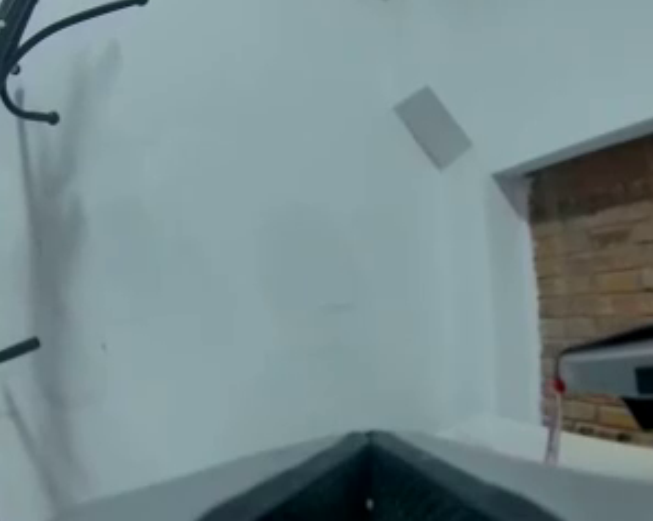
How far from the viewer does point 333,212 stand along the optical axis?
76.5cm

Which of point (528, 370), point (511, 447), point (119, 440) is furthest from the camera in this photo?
point (528, 370)

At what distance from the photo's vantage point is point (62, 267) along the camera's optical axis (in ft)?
1.619

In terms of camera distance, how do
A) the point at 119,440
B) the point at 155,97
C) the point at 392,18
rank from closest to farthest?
1. the point at 119,440
2. the point at 155,97
3. the point at 392,18

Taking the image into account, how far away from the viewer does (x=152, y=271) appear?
567mm

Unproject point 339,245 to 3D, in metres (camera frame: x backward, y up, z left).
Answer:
(-0.760, 0.036, -0.030)

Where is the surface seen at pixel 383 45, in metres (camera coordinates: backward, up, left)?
(-0.932, 0.680, -0.170)

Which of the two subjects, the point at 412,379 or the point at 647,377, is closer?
the point at 647,377

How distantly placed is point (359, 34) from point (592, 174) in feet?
2.544

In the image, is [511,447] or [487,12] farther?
[487,12]

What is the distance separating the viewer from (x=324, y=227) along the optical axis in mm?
747

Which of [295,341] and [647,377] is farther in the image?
[295,341]

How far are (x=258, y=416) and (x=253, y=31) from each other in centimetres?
87.8

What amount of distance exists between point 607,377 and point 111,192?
71.6 cm

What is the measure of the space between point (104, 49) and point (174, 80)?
165mm

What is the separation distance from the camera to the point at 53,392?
456 mm

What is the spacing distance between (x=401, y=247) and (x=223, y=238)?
450 millimetres

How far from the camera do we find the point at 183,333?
0.578m

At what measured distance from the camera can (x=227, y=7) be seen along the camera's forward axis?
69.7cm

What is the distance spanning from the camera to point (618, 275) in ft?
2.096

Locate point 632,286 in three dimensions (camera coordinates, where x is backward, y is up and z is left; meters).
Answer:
(-0.607, -0.059, -0.725)

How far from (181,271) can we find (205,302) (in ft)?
0.237

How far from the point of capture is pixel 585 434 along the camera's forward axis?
26.02 inches
